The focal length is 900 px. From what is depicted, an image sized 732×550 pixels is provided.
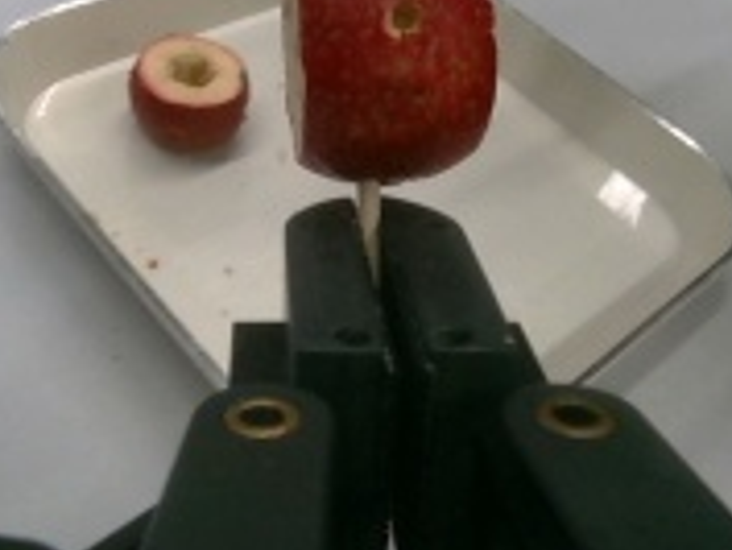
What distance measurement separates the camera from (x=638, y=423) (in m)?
0.073

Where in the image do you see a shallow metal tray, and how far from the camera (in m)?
[659, 171], 0.251 m

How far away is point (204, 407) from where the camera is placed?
0.073 meters

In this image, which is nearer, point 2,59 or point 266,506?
point 266,506

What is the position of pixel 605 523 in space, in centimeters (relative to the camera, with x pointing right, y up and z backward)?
(1.6, -1.6, -6.2)

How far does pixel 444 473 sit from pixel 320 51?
41mm

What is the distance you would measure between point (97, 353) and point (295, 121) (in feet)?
0.330

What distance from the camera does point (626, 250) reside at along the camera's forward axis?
0.238 meters

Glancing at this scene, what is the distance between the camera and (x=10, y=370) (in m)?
0.173

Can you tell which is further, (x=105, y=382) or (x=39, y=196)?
(x=39, y=196)

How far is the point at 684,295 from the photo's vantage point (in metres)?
0.208

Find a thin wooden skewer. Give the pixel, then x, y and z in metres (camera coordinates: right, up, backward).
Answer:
(370, 212), at (0.000, 0.007, -0.100)

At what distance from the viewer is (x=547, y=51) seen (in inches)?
10.28

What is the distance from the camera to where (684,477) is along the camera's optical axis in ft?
0.218

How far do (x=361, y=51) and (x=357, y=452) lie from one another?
0.123 ft

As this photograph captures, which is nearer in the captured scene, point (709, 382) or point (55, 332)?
point (55, 332)

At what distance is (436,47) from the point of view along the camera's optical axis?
0.287ft

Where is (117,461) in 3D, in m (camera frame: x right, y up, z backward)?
(-0.047, -0.035, -0.167)

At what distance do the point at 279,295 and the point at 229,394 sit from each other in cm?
12.4
